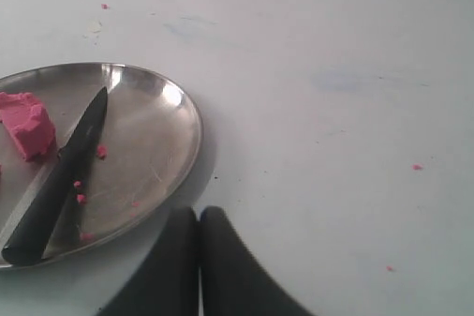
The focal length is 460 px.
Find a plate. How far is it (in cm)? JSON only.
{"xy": [152, 128], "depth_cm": 42.8}
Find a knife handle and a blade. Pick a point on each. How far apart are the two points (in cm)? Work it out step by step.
Knife handle: at (25, 246), depth ≈ 29.5 cm
Blade: at (88, 131), depth ≈ 41.6 cm
Offset across the image ≈ 7.0 cm
Depth offset = 41.6 − 29.5 = 12.1 cm
Total distance = √(offset across the image² + depth offset²) = √(7.0² + 12.1²) = 14.0 cm
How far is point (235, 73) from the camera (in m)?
0.518
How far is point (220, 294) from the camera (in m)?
0.075
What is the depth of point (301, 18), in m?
0.628
